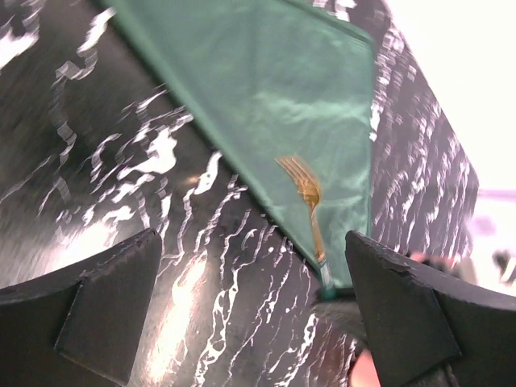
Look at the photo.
1. How far off is the fork from the hand's fingertips? Answer in centimetres.
26.8
